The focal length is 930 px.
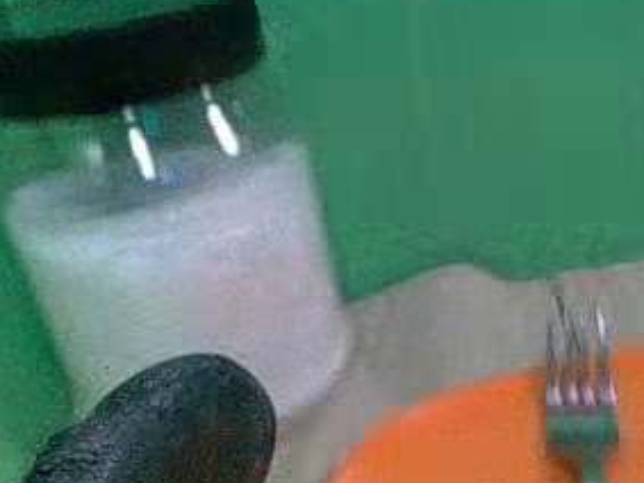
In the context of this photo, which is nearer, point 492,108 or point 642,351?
point 642,351

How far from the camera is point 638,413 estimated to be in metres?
0.313

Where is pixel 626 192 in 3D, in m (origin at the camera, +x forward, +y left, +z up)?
(0.414, -0.139, 0.023)

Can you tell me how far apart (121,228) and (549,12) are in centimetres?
19.5

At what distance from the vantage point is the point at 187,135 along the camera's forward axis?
12.48 inches

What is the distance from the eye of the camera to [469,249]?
42.7 cm

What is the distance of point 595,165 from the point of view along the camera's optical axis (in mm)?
409

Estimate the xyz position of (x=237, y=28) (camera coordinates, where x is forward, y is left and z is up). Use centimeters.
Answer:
(31.8, 2.6, 6.8)

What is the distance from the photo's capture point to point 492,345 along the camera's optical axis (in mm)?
380

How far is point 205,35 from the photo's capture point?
30.7 cm

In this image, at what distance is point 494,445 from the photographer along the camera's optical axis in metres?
0.311

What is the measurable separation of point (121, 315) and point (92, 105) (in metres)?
0.072

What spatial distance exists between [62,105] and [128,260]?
0.053m

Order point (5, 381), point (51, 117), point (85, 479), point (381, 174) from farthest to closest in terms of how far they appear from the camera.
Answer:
1. point (381, 174)
2. point (5, 381)
3. point (51, 117)
4. point (85, 479)

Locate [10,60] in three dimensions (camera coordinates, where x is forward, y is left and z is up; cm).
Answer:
(29.9, 9.0, 5.2)

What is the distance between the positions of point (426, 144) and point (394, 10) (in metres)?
0.058

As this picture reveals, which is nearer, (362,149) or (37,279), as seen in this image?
(37,279)

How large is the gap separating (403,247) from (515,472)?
0.495ft

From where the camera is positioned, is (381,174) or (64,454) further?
(381,174)

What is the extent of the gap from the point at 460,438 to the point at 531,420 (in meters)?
0.027

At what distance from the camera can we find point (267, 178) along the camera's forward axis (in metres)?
0.340

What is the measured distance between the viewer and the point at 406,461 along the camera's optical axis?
12.19 inches

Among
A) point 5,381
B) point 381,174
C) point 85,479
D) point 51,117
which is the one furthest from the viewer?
point 381,174
